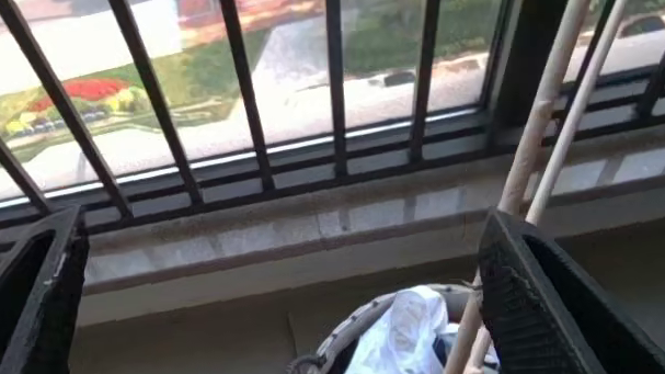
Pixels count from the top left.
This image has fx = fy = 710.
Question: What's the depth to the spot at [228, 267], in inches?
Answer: Approximately 49.3 inches

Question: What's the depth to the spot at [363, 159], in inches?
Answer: Approximately 49.2 inches

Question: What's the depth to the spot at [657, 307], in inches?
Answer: Approximately 56.6 inches

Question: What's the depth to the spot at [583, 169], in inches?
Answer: Approximately 50.6 inches

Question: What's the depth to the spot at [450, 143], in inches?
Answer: Approximately 49.7 inches

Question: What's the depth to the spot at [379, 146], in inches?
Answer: Approximately 49.6 inches

